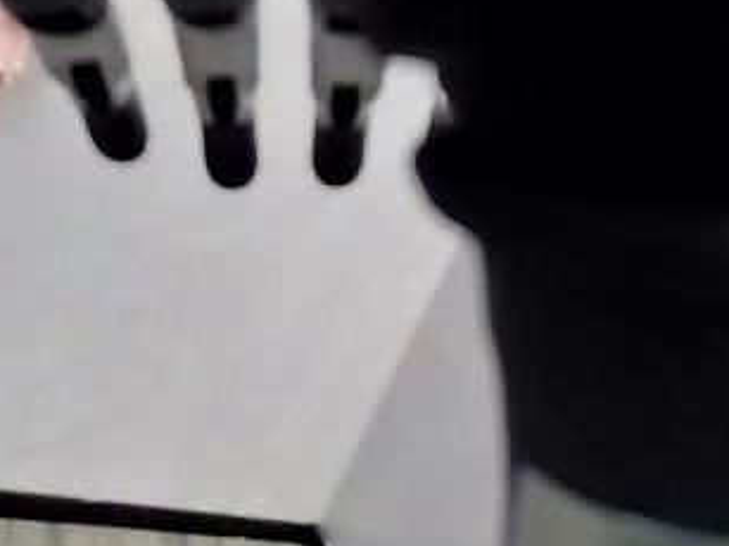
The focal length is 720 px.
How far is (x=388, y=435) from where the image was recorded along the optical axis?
4.311 ft

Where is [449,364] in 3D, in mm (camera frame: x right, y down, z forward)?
(139, 153, 1235)

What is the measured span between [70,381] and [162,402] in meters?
0.16

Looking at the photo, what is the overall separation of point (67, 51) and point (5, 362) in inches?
39.00

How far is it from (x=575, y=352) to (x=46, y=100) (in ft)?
3.17

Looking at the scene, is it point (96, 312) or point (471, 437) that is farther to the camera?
point (471, 437)

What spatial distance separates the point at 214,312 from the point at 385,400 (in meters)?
0.40

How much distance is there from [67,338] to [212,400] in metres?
0.27

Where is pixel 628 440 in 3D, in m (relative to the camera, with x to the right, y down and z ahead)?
(0.020, 0.013, 0.058)

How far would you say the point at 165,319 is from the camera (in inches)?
42.36

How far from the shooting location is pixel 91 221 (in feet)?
3.18

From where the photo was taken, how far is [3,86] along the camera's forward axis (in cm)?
86.1

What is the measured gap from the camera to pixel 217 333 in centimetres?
113.1

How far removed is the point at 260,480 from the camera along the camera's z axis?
129.2cm

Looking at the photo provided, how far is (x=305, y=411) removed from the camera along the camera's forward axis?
4.199ft

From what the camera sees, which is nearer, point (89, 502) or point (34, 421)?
point (34, 421)

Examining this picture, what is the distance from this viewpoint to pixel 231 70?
132 mm

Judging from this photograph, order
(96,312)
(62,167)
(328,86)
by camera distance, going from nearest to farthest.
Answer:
(328,86) → (62,167) → (96,312)

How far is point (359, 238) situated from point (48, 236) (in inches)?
19.57

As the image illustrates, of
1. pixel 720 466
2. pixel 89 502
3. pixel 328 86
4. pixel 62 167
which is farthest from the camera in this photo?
pixel 89 502

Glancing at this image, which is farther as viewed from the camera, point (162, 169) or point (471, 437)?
point (471, 437)

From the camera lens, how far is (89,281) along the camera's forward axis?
996 millimetres

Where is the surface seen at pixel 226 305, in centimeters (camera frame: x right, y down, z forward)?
(-22.2, 4.9, 112.1)
